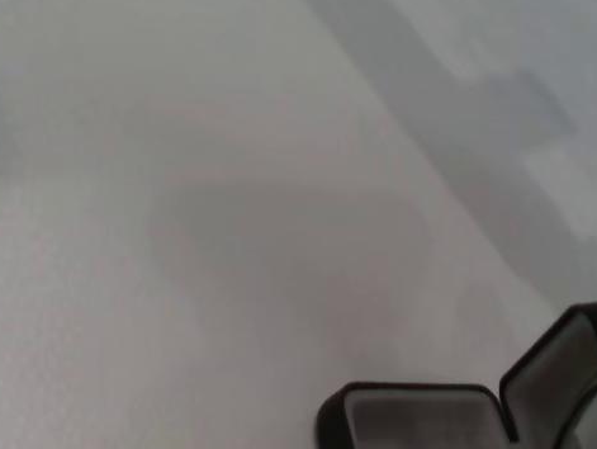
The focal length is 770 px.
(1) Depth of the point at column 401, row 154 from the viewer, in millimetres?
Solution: The distance between the lens and the point at column 401, row 154 is 334 mm.
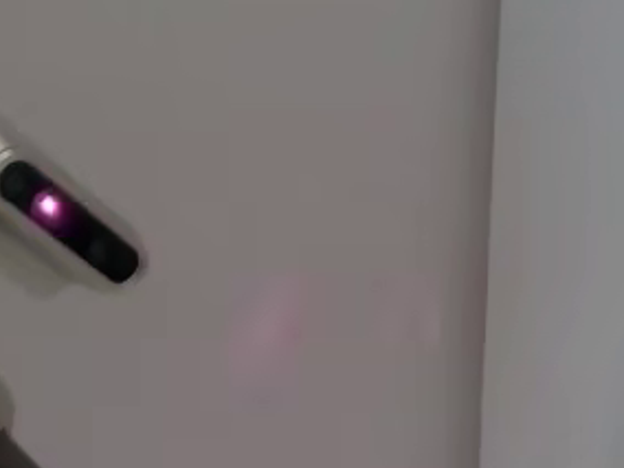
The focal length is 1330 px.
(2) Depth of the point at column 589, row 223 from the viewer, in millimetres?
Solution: The distance between the lens and the point at column 589, row 223 is 767 mm.
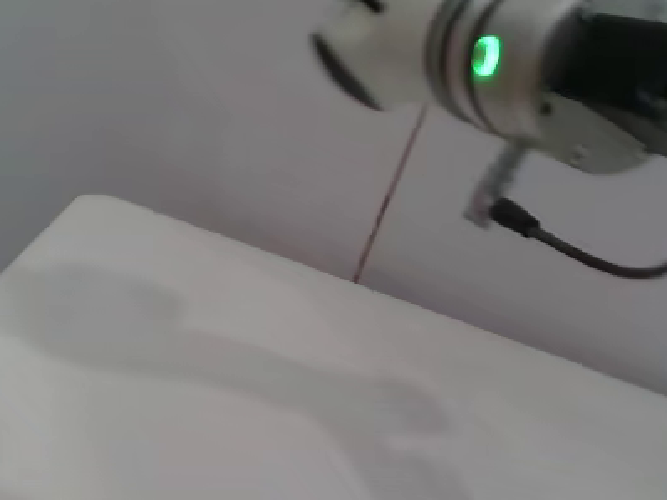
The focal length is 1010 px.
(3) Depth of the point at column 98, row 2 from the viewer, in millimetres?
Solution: The distance between the lens and the point at column 98, row 2 is 721 mm.
